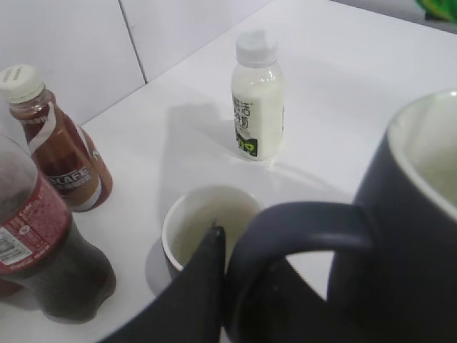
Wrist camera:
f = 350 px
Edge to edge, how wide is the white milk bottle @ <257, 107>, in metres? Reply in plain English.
Side to side, the width of the white milk bottle @ <257, 107> is about 0.052m.
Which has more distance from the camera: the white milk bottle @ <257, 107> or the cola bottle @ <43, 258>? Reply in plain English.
Comparing the white milk bottle @ <257, 107> and the cola bottle @ <43, 258>, the more distant object is the white milk bottle.
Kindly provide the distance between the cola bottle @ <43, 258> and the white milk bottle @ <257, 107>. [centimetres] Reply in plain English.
A string stretched from the cola bottle @ <43, 258> to the white milk bottle @ <257, 107> would measure 22.4cm.
